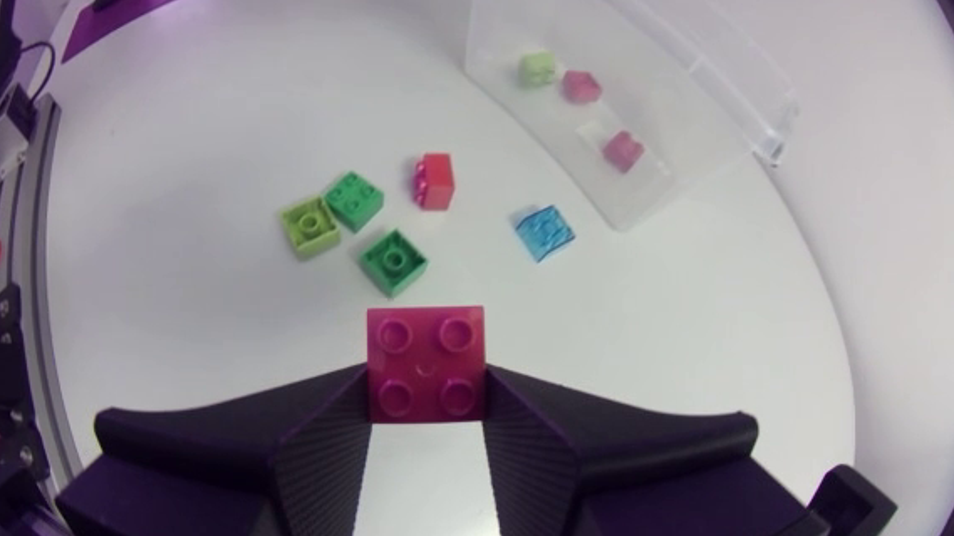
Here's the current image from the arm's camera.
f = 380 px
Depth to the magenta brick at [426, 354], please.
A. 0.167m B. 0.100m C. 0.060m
B
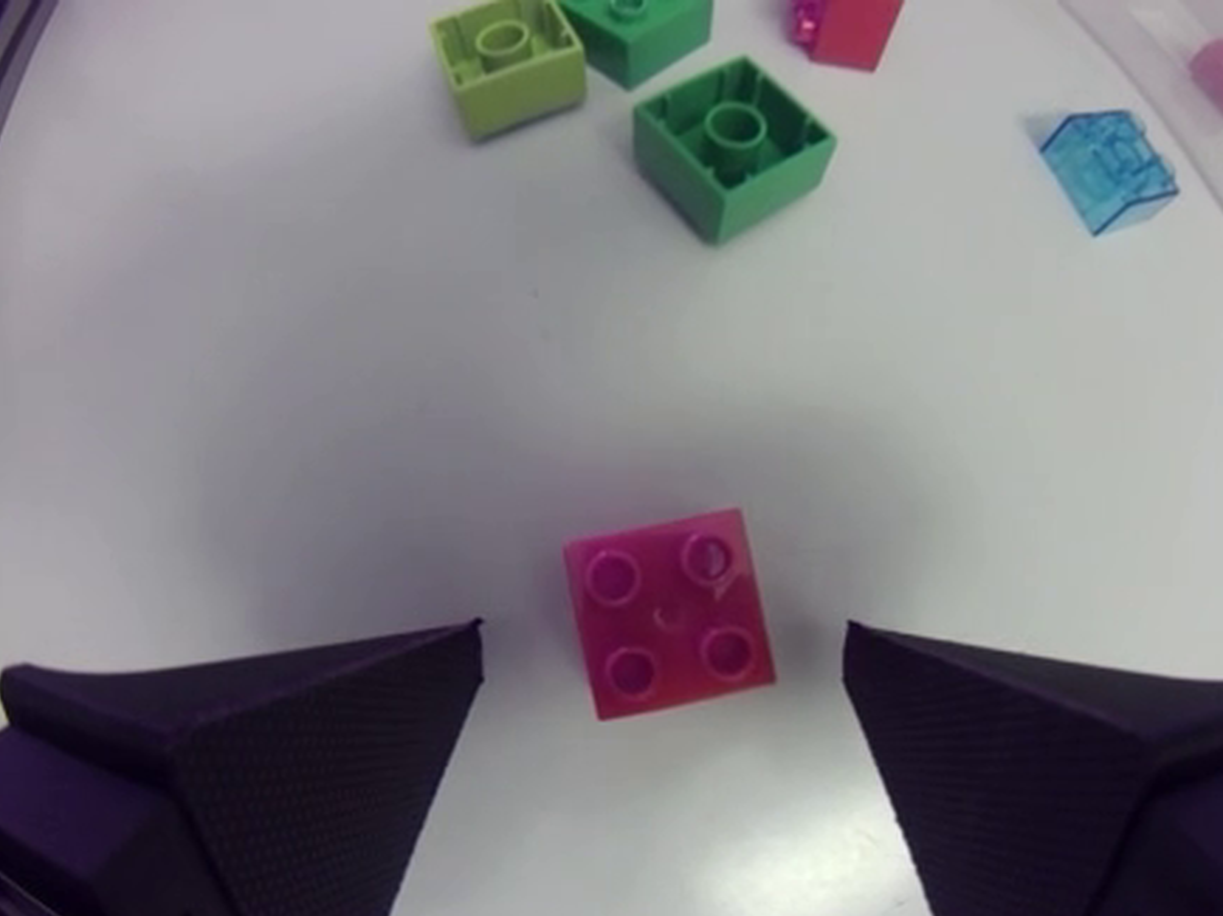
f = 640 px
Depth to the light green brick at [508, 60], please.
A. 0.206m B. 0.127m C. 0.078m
B
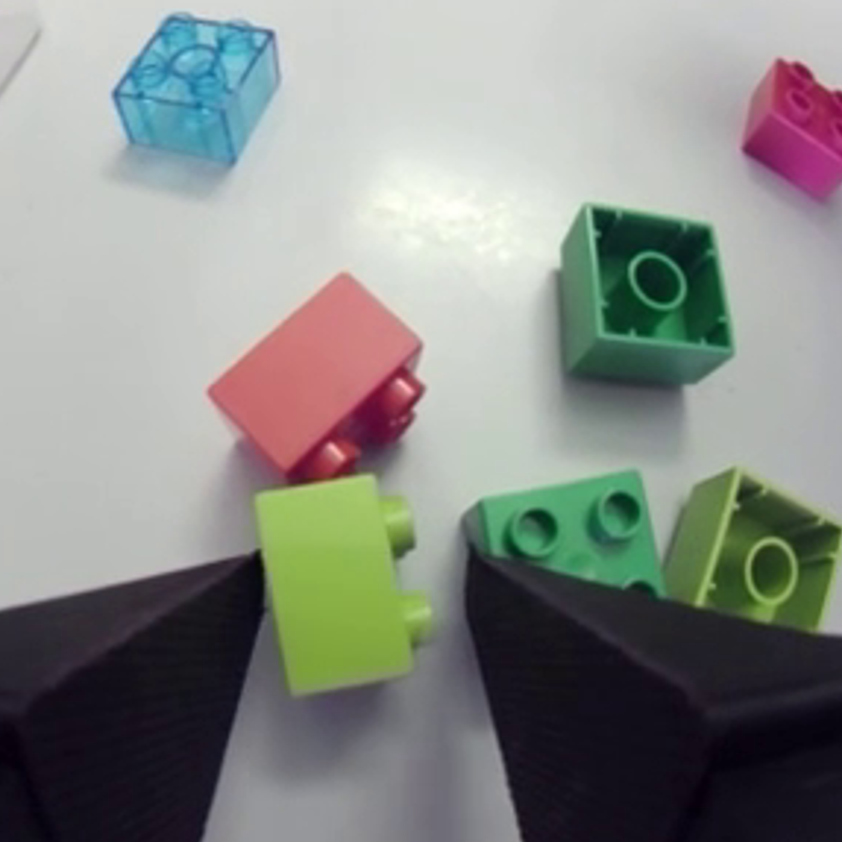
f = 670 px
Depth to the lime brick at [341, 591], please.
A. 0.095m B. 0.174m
A
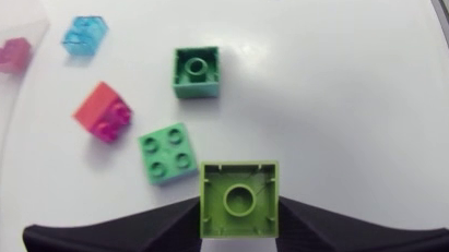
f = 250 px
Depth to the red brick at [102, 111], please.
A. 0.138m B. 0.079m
A
